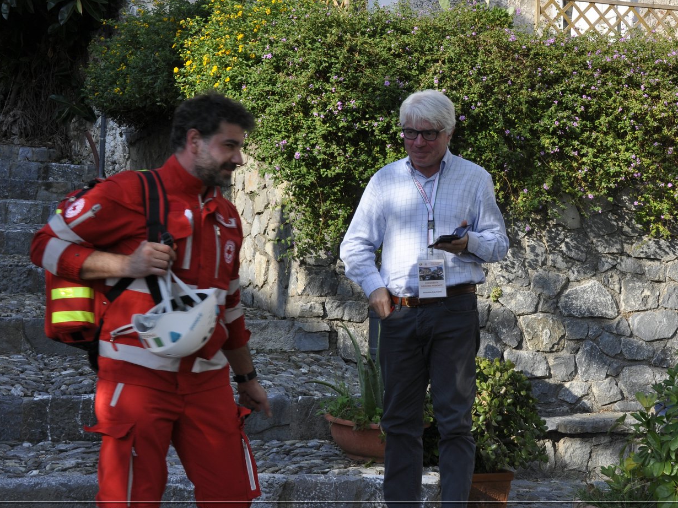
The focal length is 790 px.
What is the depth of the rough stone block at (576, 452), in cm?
519.1
